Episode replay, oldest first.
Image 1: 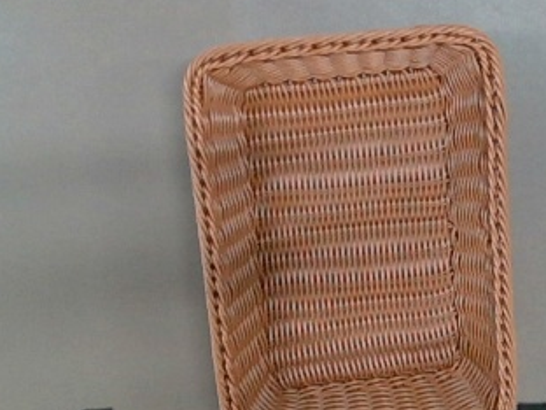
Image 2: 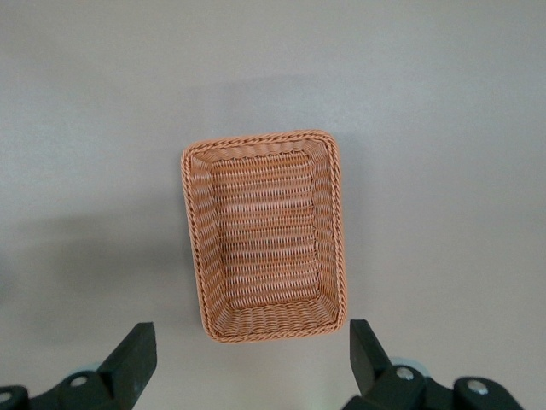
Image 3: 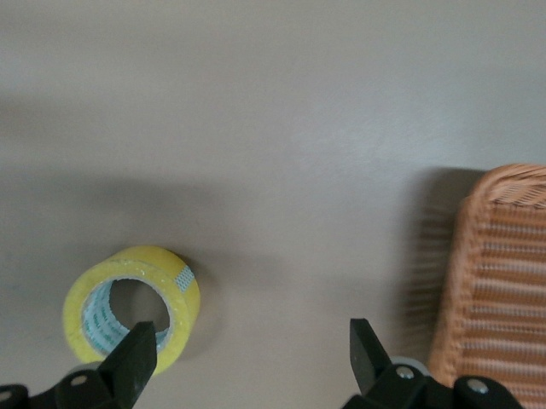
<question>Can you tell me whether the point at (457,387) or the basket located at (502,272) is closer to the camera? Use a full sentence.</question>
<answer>In this photo, of the point at (457,387) and the basket located at (502,272), the one closer to the camera is the point at (457,387).</answer>
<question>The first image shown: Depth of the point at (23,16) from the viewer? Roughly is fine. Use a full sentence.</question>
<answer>From where the picture was taken, the point at (23,16) is about 595 mm away.</answer>
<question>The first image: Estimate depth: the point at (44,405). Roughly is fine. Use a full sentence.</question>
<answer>Looking through the camera, the point at (44,405) is about 665 mm away.</answer>
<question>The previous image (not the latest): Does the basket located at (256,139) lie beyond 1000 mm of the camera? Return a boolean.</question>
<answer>False</answer>
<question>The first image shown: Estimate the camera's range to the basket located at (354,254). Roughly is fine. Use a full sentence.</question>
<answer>Relative to the camera, the basket located at (354,254) sits at a depth of 595 mm.</answer>
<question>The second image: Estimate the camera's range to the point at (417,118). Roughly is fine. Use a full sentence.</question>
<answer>The estimated depth of the point at (417,118) from the camera is 560 mm.</answer>
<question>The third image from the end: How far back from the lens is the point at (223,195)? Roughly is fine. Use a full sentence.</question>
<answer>The point at (223,195) is at a depth of 560 mm.</answer>
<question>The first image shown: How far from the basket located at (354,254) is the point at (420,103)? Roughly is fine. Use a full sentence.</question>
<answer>distance from the point at (420,103) to the basket located at (354,254) is roughly 144 mm</answer>
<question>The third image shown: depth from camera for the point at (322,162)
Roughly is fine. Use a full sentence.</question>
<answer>The range from the camera to the point at (322,162) is 310 mm.</answer>
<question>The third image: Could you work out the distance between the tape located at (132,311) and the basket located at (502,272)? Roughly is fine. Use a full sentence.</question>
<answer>As the crow flies, the tape located at (132,311) to the basket located at (502,272) is 363 mm.</answer>
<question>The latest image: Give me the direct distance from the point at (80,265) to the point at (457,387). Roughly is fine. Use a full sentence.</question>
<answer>Taking depth into account, the point at (80,265) and the point at (457,387) are 323 mm apart.</answer>
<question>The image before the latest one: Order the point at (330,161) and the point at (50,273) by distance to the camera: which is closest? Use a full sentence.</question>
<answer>Comparing the point at (330,161) and the point at (50,273), the smaller distance from the camera belongs to the point at (330,161).</answer>
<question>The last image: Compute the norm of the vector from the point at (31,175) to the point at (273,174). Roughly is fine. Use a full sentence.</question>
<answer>The vector from the point at (31,175) to the point at (273,174) has a length of 224 mm.</answer>
